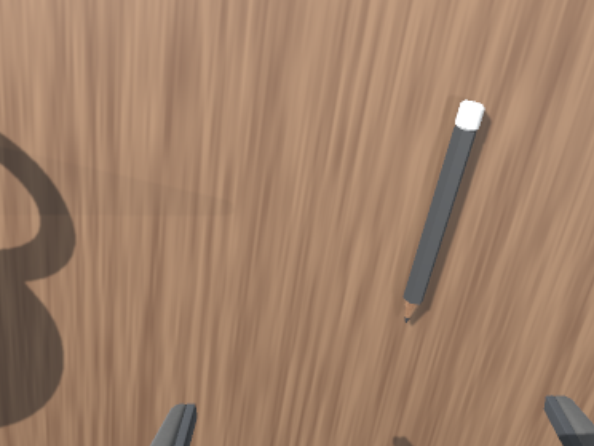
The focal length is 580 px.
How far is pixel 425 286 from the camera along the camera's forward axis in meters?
0.228

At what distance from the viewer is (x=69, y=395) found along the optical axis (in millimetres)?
263

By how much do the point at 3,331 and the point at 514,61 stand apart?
9.04 inches

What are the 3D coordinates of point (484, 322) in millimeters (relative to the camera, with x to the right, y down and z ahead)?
(80, 42, 244)

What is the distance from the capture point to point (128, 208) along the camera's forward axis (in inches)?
8.80

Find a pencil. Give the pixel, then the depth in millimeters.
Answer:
(443, 203), 212 millimeters

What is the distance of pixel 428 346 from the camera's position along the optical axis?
0.819 feet

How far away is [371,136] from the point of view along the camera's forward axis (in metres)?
0.210

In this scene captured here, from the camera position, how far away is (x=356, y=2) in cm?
19.0

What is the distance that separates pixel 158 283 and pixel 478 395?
0.491 ft

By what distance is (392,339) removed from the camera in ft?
0.815

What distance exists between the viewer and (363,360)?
0.253m

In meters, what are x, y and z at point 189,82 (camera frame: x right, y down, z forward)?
(-0.038, -0.049, 0.202)
